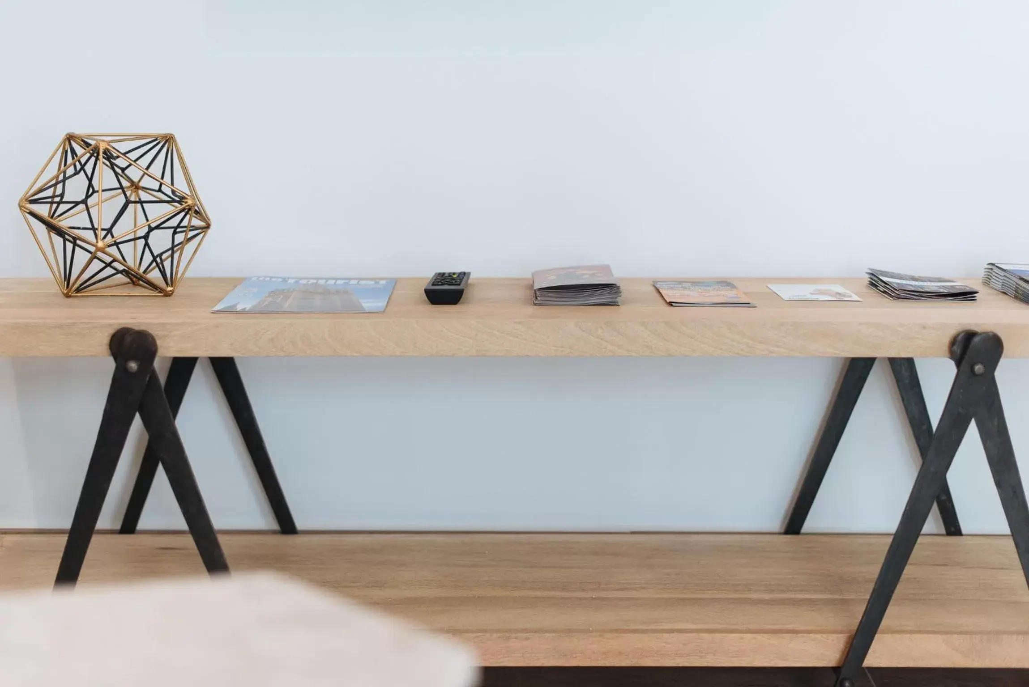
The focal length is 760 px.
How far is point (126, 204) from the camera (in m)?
1.341
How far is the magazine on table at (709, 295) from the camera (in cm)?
129.8
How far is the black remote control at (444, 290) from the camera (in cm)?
124.6
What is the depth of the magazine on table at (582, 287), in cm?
125.6
